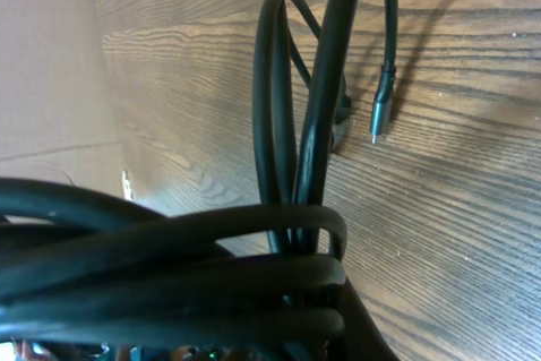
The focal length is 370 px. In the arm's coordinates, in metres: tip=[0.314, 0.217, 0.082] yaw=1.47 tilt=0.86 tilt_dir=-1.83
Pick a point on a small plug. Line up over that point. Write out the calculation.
Small plug: at (384, 95)
Where the gripper would land: (494, 195)
Error right in the picture: about -0.058 m
Error up in the picture: about 0.035 m
Picture right, in the arm's axes = (cos(yaw), sin(yaw)) = (cos(1.47), sin(1.47)) = (0.101, 0.995)
Picture up, in the arm's axes = (-sin(yaw), cos(yaw)) = (-0.995, 0.101)
Move = error right * picture right + error up * picture up = -0.058 * (0.101, 0.995) + 0.035 * (-0.995, 0.101) = (-0.041, -0.054) m
New position = tip + move = (0.314, 0.217) + (-0.041, -0.054) = (0.273, 0.163) m
Distance to move = sqrt((-0.041)^2 + (-0.054)^2) = 0.068 m
Lined up before the move (within 0.02 m)? 0.068 >= 0.02, so no
